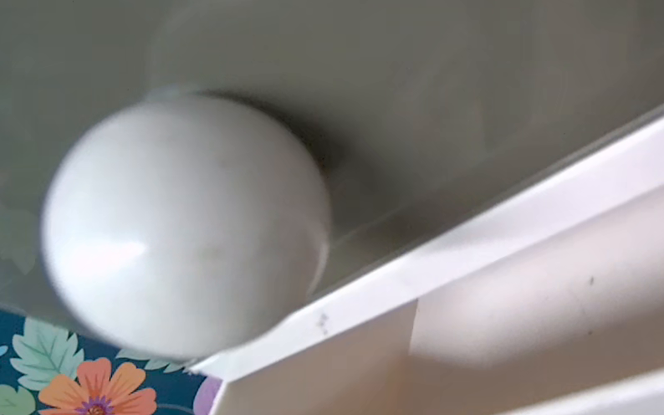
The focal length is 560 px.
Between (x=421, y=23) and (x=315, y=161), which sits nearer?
(x=421, y=23)

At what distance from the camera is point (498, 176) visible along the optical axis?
72 mm

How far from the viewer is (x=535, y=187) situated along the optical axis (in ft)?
0.233

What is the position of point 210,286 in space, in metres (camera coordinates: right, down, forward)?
(-0.012, 0.008, 0.070)

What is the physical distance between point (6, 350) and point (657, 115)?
64.2 cm

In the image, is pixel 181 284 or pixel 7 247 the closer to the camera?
pixel 181 284

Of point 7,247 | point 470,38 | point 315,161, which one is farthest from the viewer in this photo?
point 7,247

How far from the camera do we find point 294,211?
0.072 meters

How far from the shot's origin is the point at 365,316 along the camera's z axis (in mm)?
119

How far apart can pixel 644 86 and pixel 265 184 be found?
4.4 cm

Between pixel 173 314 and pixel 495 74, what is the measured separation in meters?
0.043

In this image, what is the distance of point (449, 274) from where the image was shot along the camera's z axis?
9.8 centimetres

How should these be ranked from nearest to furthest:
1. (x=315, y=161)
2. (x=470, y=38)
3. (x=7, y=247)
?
(x=470, y=38)
(x=315, y=161)
(x=7, y=247)

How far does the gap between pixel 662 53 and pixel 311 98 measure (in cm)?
4.0

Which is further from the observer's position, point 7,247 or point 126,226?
point 7,247

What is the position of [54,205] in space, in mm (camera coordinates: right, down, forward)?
(-27, 0, 75)

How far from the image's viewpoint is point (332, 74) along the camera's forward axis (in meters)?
0.067

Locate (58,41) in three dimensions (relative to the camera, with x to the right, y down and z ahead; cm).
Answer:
(-2.7, -1.7, 7.7)

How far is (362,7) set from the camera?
58 millimetres

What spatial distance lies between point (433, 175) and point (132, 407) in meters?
0.624

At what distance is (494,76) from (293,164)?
2.7 cm

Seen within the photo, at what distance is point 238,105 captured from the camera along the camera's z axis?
2.93 inches

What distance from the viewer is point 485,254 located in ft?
0.294
